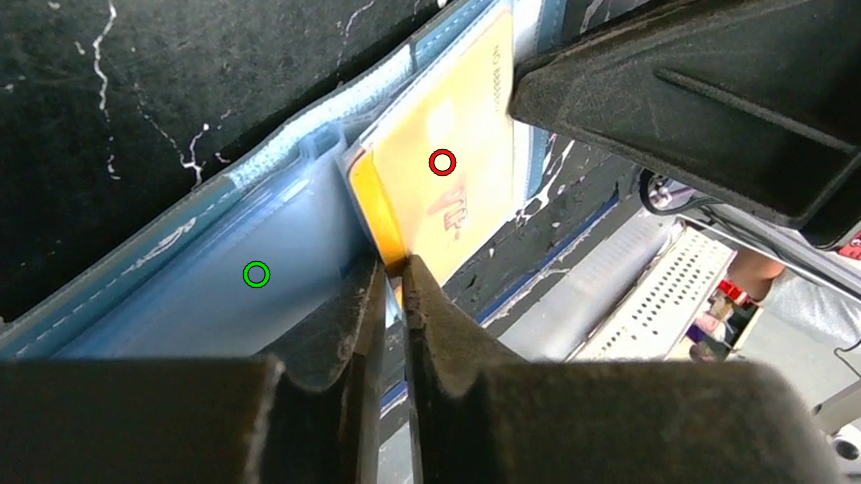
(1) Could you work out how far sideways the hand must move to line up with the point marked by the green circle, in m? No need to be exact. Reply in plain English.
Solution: Roughly 0.03 m left.
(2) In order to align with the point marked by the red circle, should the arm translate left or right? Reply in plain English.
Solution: Easy: right.
